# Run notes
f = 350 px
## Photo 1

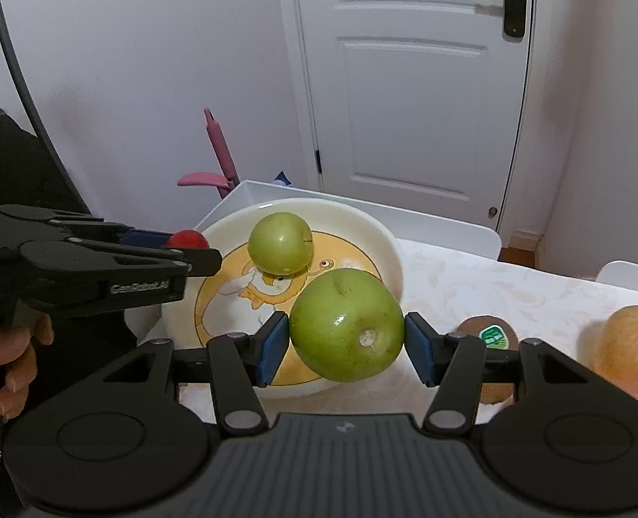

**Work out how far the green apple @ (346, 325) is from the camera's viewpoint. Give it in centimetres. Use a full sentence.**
The green apple @ (346, 325) is at a depth of 12.0 centimeters.

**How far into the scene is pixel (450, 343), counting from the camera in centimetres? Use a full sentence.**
Seen from the camera, pixel (450, 343) lies at a depth of 10.0 centimeters.

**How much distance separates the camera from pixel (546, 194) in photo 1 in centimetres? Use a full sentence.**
The distance between the lens and pixel (546, 194) in photo 1 is 104.7 centimeters.

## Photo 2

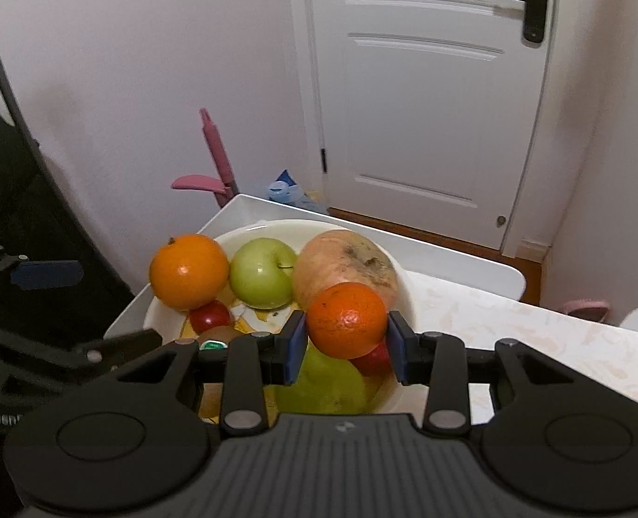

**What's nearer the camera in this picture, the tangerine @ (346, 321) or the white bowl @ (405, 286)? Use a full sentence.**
Between the tangerine @ (346, 321) and the white bowl @ (405, 286), the one more in the foreground is the tangerine.

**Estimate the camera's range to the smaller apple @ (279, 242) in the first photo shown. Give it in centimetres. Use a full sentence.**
The distance from the camera to the smaller apple @ (279, 242) in the first photo shown is 28.0 centimeters.

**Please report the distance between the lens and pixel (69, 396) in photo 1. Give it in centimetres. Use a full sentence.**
Pixel (69, 396) in photo 1 sits 5.7 centimeters from the camera.

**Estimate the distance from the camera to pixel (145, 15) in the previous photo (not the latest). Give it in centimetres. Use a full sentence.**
From where the picture was taken, pixel (145, 15) in the previous photo (not the latest) is about 57.3 centimeters away.

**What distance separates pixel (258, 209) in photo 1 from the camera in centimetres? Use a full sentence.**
The photo places pixel (258, 209) in photo 1 at a depth of 33.8 centimeters.

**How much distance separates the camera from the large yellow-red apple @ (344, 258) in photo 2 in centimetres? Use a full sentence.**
Relative to the camera, the large yellow-red apple @ (344, 258) in photo 2 sits at a depth of 21.3 centimeters.

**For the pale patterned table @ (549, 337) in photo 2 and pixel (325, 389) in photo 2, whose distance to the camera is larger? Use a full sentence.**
Looking at the pale patterned table @ (549, 337) in photo 2 and pixel (325, 389) in photo 2, the one further back is the pale patterned table @ (549, 337) in photo 2.

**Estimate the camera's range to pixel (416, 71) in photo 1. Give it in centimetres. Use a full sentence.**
The distance between the lens and pixel (416, 71) in photo 1 is 97.3 centimeters.

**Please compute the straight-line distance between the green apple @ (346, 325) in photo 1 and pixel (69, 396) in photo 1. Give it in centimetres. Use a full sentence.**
The distance from the green apple @ (346, 325) in photo 1 to pixel (69, 396) in photo 1 is 9.1 centimeters.

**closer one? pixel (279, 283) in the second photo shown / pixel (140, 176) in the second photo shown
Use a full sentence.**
Of the two, pixel (279, 283) in the second photo shown and pixel (140, 176) in the second photo shown, the one nearest the camera is pixel (279, 283) in the second photo shown.

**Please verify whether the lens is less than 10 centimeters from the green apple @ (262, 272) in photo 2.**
No

